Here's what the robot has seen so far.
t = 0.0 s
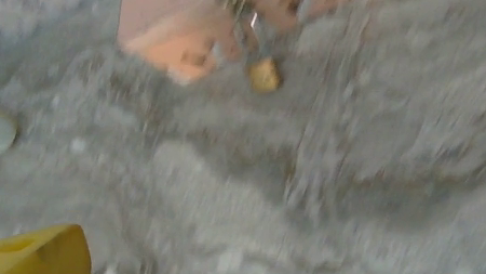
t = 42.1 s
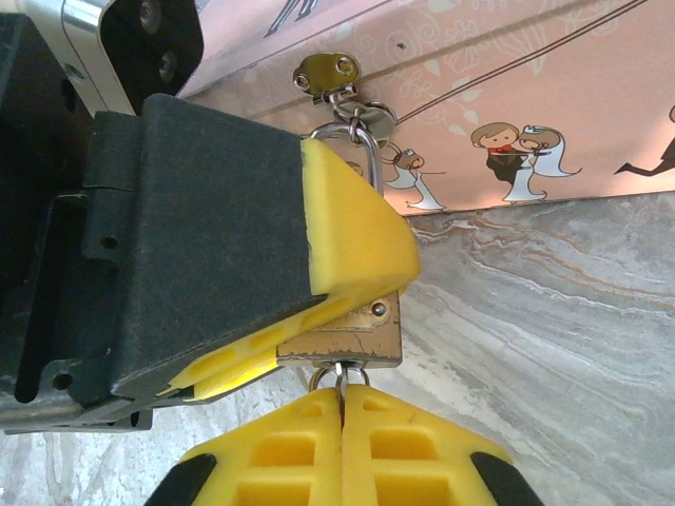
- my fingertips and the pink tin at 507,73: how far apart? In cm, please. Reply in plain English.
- The gap between the jaw tips and the pink tin at 507,73 is about 9.2 cm.
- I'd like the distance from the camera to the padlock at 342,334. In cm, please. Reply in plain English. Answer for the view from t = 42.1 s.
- The padlock at 342,334 sits 9.2 cm from the camera.
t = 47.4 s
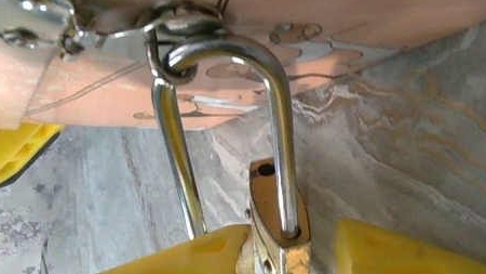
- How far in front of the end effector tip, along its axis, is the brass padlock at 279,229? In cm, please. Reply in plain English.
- Along where the gripper points, the separation between its tips and the brass padlock at 279,229 is 1.1 cm.
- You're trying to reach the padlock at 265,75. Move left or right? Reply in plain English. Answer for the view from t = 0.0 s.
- With respect to the fingers, the padlock at 265,75 is located on the left.
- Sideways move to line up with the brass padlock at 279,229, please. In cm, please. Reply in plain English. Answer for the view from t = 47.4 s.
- The lateral move that lines the hand up with the brass padlock at 279,229 is 0.4 cm left.
